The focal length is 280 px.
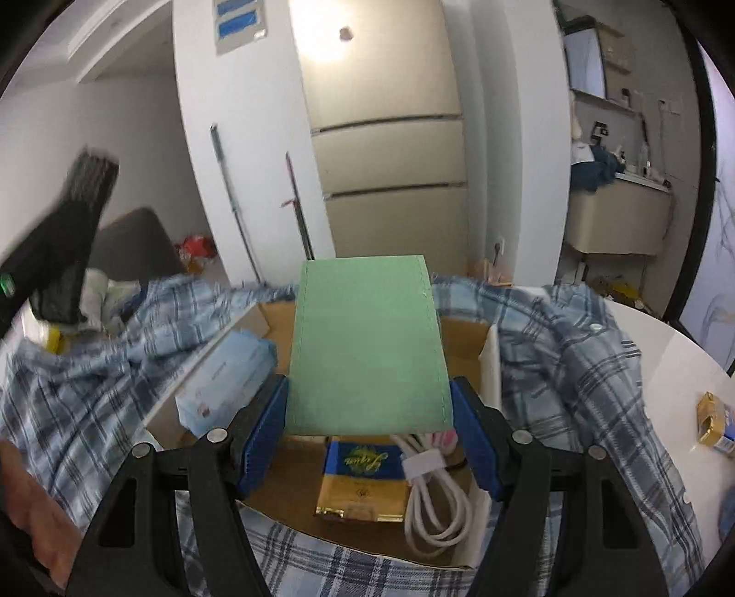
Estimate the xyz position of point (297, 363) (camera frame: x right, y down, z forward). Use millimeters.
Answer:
(-31, 25, 121)

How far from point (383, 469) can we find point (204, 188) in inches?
72.42

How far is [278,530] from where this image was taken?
0.430 ft

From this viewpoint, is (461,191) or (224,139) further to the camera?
(224,139)

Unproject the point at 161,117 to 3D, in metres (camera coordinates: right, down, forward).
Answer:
(-2.229, -2.053, 1.911)

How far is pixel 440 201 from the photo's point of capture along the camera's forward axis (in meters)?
0.933

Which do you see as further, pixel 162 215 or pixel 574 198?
pixel 162 215

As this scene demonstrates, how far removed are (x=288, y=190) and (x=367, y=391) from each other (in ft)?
5.080

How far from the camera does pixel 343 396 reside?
11.3 cm

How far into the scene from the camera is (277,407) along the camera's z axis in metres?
0.098

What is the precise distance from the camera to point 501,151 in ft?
3.446

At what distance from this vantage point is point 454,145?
81.5cm

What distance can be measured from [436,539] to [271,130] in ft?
5.394

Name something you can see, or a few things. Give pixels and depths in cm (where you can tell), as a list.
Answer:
- light blue tissue pack (229, 381): 16.5 cm
- blue plaid shirt (573, 367): 16.8 cm
- white table (679, 367)
- flat green pack (367, 345): 12.4 cm
- coiled white cable (432, 505)

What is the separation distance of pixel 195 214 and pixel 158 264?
2.551 m

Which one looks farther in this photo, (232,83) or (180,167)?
(180,167)

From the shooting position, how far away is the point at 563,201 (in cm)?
92.2

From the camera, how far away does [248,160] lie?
4.387 feet
